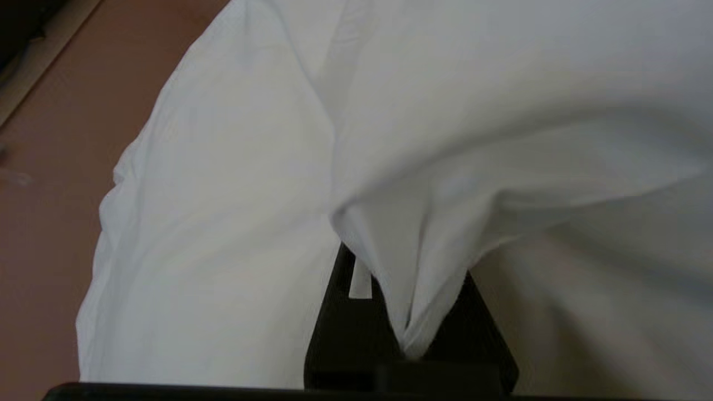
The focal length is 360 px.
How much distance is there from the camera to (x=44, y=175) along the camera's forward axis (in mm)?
1196

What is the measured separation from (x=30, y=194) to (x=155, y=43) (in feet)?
3.471

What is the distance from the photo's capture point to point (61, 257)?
110.7cm

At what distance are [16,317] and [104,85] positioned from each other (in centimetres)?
99.1

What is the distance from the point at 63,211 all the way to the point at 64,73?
0.637 meters

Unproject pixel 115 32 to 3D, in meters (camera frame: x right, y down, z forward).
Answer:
(-1.144, -0.819, 1.712)

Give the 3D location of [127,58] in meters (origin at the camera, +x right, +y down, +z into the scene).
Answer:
(-1.065, -0.681, 1.679)

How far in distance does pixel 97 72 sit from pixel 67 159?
49.0 centimetres

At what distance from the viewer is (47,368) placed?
0.958 meters

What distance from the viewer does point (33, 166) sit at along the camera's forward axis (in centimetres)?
119.2

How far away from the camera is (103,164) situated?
134.3 cm

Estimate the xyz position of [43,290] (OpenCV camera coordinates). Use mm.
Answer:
(-900, 245, 1037)

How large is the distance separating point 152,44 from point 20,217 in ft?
3.684

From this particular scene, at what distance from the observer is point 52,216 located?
114.8 centimetres

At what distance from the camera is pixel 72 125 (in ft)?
4.418

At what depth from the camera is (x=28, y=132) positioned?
4.056 feet

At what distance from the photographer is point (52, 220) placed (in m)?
1.142
